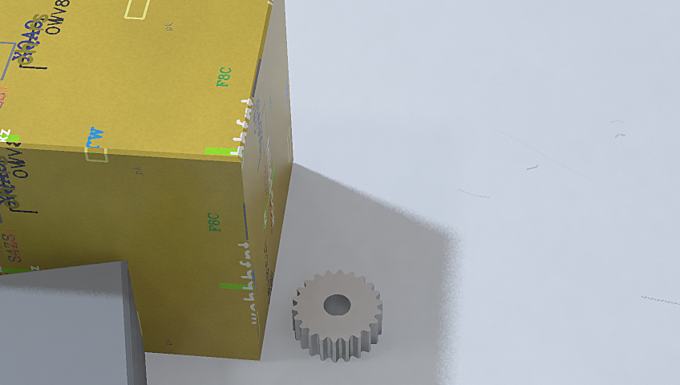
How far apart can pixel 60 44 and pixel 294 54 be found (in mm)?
117

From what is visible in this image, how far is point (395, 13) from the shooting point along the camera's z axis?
445 mm

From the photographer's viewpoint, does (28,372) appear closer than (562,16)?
Yes

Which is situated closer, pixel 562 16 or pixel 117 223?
pixel 117 223

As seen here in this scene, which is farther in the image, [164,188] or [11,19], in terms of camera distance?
[11,19]

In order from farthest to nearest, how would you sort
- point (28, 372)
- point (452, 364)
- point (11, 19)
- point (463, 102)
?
1. point (463, 102)
2. point (452, 364)
3. point (11, 19)
4. point (28, 372)

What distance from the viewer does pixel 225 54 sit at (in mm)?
324

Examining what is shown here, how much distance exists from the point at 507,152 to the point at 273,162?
0.079m

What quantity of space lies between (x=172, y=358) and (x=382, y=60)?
0.122m

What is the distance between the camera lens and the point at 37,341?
314 millimetres

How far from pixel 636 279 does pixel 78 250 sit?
0.475 ft

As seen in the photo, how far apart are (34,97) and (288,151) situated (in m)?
0.091

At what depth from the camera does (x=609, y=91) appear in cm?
42.0

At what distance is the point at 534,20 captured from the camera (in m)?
0.442

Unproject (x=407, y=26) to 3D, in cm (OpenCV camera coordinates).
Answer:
(2.1, -5.1, 44.0)

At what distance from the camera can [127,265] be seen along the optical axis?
1.092ft

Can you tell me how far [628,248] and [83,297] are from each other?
0.482 ft

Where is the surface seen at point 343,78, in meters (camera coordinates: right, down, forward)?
(0.001, -0.034, 0.426)

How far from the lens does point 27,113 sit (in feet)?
1.024

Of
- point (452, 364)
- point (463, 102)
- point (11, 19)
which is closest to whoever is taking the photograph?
point (11, 19)

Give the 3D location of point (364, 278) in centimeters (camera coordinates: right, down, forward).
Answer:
(0.6, 2.2, 36.3)

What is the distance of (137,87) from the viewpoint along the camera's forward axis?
0.317 metres

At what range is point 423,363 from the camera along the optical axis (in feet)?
1.169
